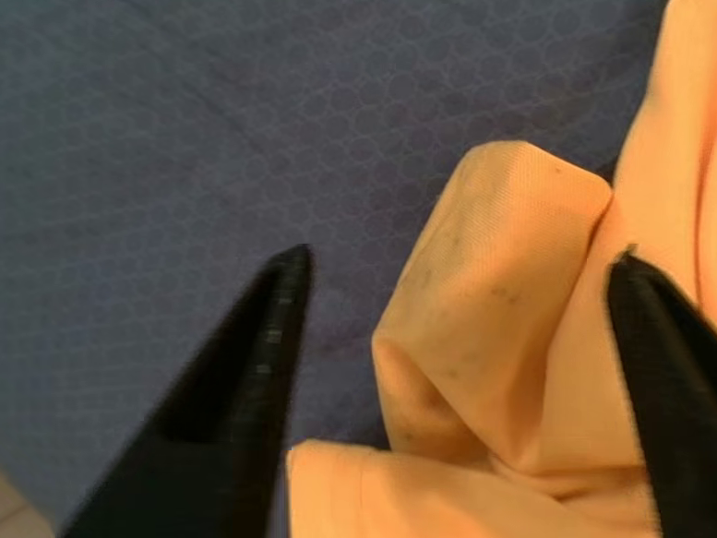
Prompt: If I drew a straight line from the point at x=230, y=136 to the point at x=228, y=259, how long would it be?
[a] 0.7 in
[b] 1.4 in
Response: [b]

Prompt: Which is farther out, the point at x=23, y=519 or the point at x=321, y=390?
[a] the point at x=23, y=519
[b] the point at x=321, y=390
Response: [a]

Prompt: With the point at x=671, y=340 as zero, what's the depth of the point at x=230, y=136?
[a] 1.6 in
[b] 0.7 in
[c] 3.5 in
Response: [c]

Prompt: Estimate the real-world distance between the point at x=96, y=105 and the point at x=355, y=16.
[a] 3.3 in
[b] 2.3 in
[c] 6.8 in
[d] 4.8 in
Response: [a]

